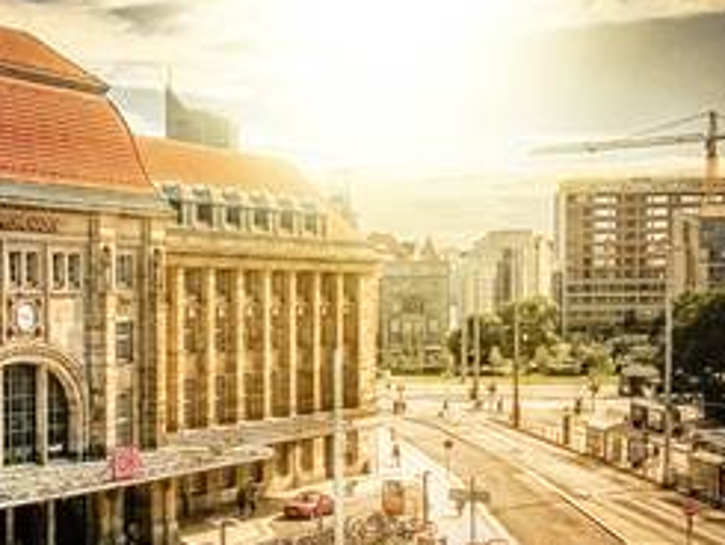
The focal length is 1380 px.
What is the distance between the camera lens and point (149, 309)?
6552 centimetres

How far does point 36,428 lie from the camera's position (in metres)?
59.1

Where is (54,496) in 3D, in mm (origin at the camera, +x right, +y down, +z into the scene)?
(-12141, 8833, 53148)

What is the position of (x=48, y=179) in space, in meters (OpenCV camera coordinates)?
(-13.58, -4.08, 58.98)

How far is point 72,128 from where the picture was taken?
205ft

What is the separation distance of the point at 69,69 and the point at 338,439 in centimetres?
2173

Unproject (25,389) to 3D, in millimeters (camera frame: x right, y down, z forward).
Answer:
(-14735, 5081, 58916)

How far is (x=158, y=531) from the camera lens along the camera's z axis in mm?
65149

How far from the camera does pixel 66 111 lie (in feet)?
206

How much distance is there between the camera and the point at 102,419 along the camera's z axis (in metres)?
62.1

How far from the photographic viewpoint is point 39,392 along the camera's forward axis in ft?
194

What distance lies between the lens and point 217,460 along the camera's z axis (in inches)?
2620

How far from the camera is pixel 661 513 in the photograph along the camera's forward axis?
81748 mm
